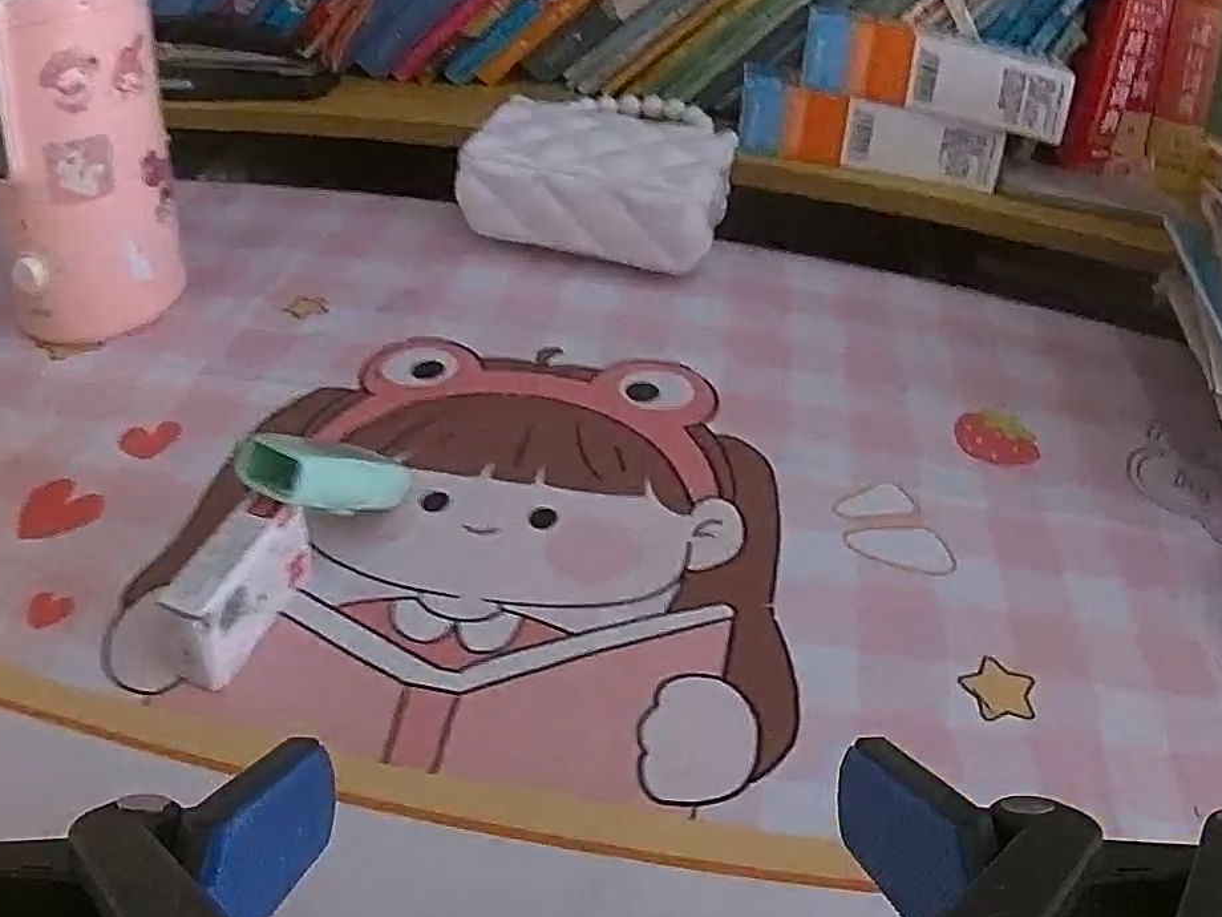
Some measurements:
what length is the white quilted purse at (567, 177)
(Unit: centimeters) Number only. 12.5
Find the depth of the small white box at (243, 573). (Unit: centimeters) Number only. 26.1
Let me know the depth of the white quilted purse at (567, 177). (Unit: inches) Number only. 17.0
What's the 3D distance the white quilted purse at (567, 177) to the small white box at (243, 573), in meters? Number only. 0.255
